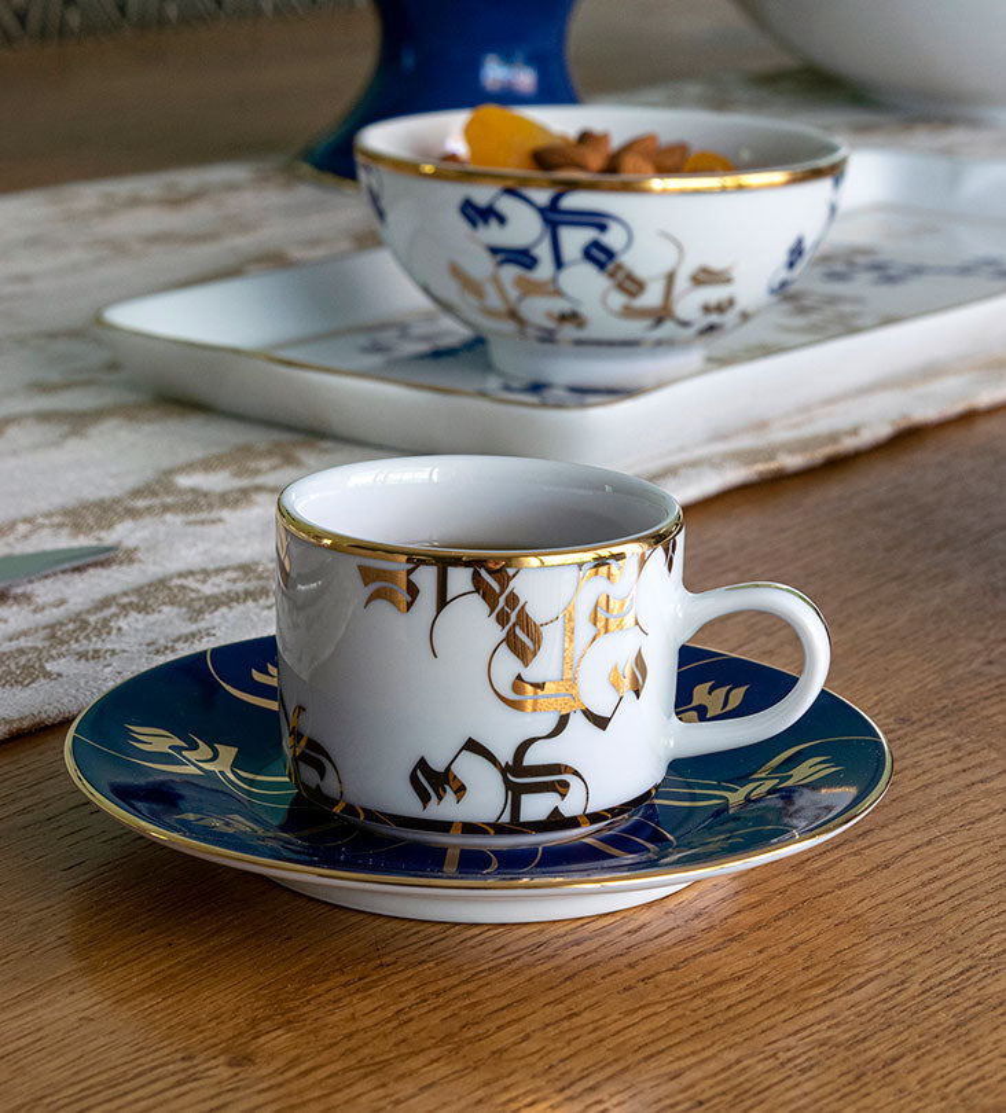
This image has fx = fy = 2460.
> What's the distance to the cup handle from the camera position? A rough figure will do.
About 16 in
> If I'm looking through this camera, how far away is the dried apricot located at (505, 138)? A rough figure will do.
About 25 in
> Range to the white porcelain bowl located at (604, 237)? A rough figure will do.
About 24 in
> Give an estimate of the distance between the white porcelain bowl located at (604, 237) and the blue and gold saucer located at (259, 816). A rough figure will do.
About 10 in
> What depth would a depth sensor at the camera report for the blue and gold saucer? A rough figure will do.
About 15 in
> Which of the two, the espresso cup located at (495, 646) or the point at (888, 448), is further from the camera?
The point at (888, 448)
